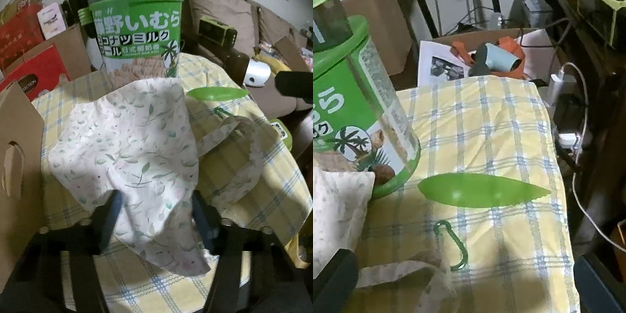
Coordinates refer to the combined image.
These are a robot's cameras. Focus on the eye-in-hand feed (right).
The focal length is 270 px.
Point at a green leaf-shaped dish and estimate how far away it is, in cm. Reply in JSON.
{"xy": [482, 191], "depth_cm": 22.8}
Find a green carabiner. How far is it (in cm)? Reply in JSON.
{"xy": [451, 244], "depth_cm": 20.8}
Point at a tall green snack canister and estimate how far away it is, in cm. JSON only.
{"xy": [338, 99], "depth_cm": 16.2}
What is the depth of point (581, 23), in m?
0.418
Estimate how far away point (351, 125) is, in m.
0.181
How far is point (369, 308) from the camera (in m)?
0.187
